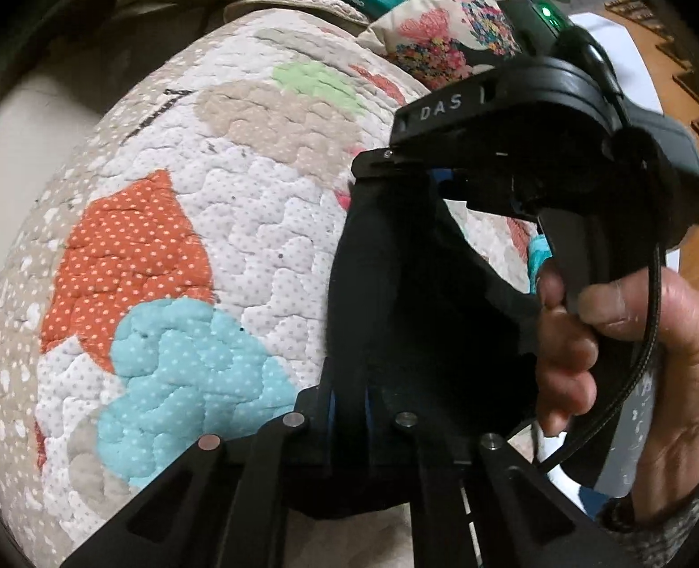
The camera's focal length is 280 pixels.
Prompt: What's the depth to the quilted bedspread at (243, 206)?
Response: About 5.2 in from the camera.

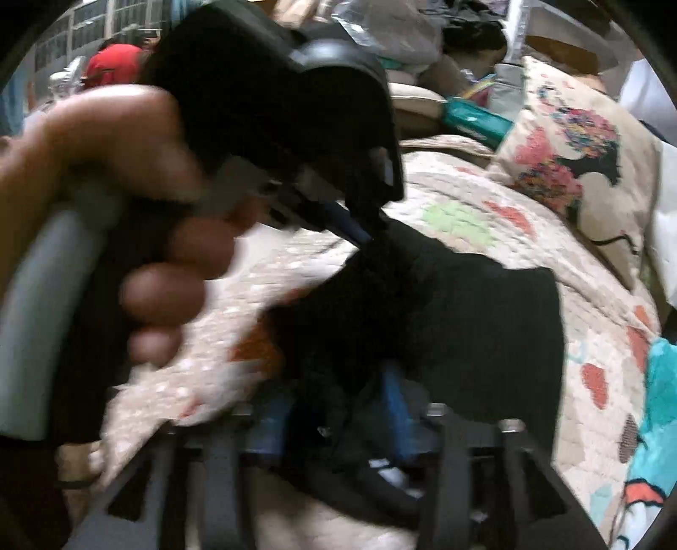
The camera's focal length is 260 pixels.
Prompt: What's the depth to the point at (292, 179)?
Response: About 3.7 in from the camera.

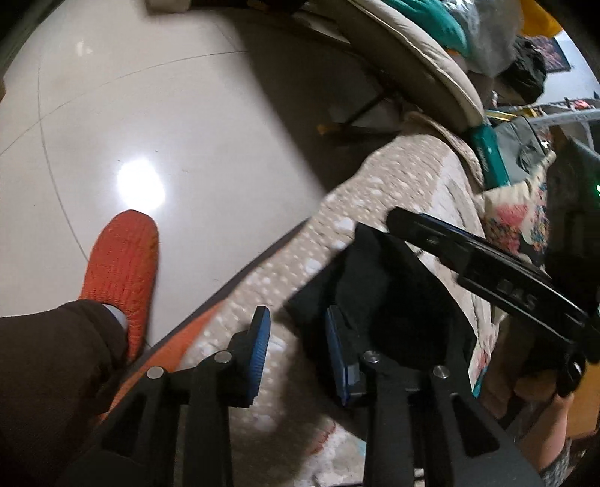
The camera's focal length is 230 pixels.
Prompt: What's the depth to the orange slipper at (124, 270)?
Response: About 9.9 in from the camera.

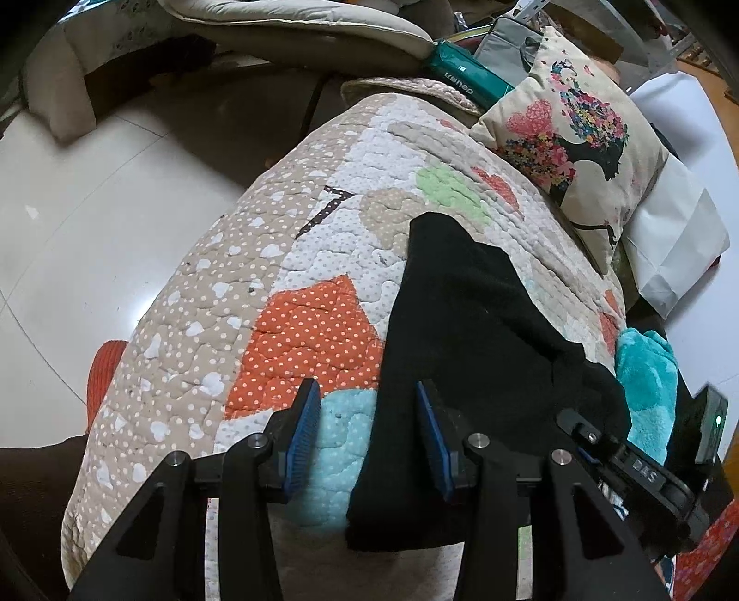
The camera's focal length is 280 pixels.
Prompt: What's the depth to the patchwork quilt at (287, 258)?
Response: About 6.9 in from the camera.

